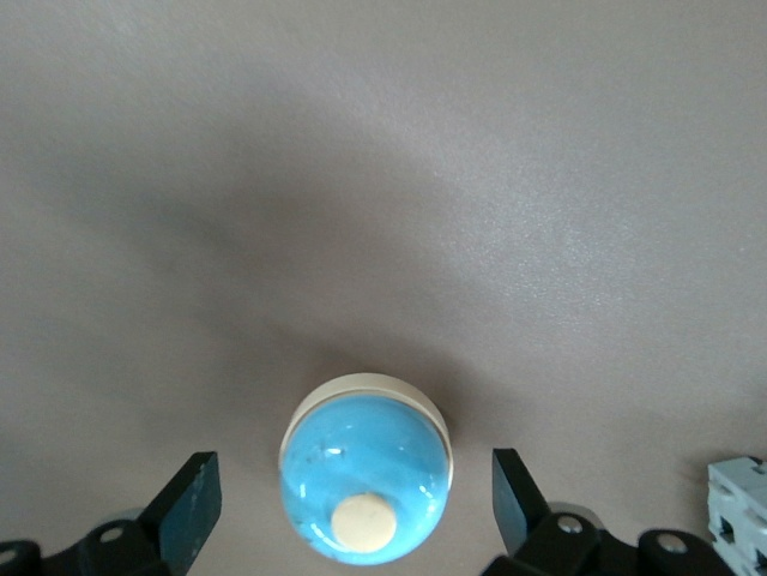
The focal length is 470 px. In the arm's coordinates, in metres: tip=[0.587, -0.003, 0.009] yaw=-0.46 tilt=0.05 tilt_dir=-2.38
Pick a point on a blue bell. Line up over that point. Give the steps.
Blue bell: pixel (367, 468)
Going straight down, the gripper lands at: (355, 458)
Offset right in the image ≈ 0.006 m
Offset up in the image ≈ 0.008 m (measured parallel to the ground, though from here the point appears below the landing spot)
Image right, in the arm's axes = (cos(yaw), sin(yaw)) = (cos(-0.46), sin(-0.46)) = (0.896, -0.444)
Image up, in the arm's axes = (-sin(yaw), cos(yaw)) = (0.444, 0.896)
Move = offset right × image right + offset up × image up = 0.006 × (0.896, -0.444) + 0.008 × (0.444, 0.896) = (0.009, 0.005) m
Goal = tip + move = (0.587, -0.003) + (0.009, 0.005) = (0.596, 0.002) m
Length of the move = √(0.009² + 0.005²) = 0.010 m
Lined up already (within 0.02 m)? 0.010 < 0.02, so yes
